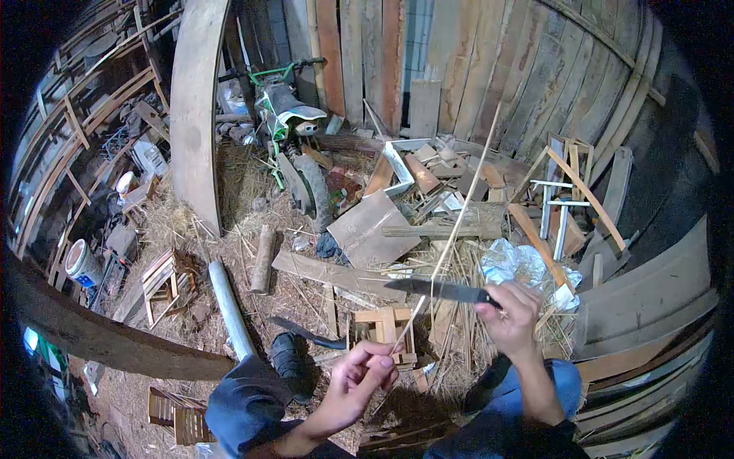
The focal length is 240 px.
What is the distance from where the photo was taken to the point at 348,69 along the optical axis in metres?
1.116

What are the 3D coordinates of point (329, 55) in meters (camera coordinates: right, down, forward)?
(-0.221, -1.010, 1.040)

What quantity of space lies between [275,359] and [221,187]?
3.171 feet

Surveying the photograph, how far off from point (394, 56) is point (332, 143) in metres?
0.651

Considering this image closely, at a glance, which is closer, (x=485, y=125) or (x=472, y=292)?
(x=472, y=292)

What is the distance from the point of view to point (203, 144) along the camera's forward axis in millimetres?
874

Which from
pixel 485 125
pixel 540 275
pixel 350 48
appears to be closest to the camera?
pixel 540 275

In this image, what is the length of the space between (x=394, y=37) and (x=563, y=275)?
1.461 metres

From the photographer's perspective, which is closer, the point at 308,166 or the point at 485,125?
the point at 308,166

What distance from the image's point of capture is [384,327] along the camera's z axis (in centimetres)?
67.0

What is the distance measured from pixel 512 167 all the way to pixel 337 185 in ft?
3.600

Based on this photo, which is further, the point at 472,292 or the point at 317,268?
the point at 317,268

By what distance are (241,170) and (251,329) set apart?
2.870 feet

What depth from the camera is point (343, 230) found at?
987mm

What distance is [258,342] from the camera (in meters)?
0.767

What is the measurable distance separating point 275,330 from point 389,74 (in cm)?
137.0

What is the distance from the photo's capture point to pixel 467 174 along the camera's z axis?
1.235 meters

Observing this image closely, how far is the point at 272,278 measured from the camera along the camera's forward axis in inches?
37.89

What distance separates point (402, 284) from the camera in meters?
0.227

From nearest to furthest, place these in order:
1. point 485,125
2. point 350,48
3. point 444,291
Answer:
point 444,291
point 350,48
point 485,125

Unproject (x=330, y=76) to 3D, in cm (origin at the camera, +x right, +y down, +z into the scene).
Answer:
(-22.5, -93.6, 116.5)

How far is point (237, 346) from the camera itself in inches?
26.80

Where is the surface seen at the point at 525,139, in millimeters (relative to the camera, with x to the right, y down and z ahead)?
(998, -592, 1152)
